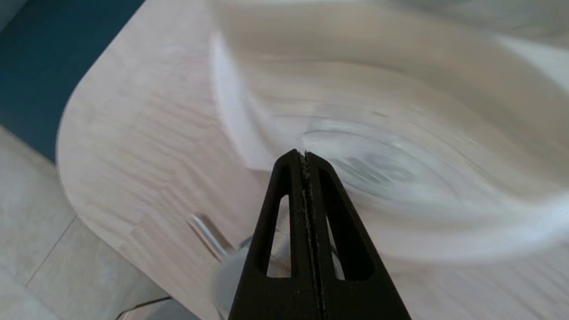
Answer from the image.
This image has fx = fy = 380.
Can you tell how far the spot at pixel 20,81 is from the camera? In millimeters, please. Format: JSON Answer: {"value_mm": 858}
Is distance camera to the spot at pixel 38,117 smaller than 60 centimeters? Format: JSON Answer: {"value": false}
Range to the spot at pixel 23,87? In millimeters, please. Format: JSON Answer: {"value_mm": 851}
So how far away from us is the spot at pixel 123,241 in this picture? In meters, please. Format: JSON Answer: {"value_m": 0.410}
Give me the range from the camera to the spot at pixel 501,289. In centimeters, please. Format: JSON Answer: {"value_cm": 35.3}
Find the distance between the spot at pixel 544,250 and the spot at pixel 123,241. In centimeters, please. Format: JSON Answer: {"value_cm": 42.9}
